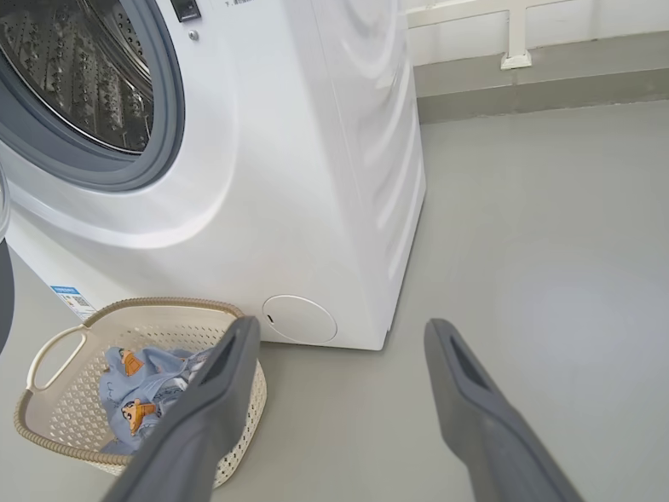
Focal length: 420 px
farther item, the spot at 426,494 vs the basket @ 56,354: basket @ 56,354
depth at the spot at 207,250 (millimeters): 520
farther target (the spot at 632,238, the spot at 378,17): spot at 632,238
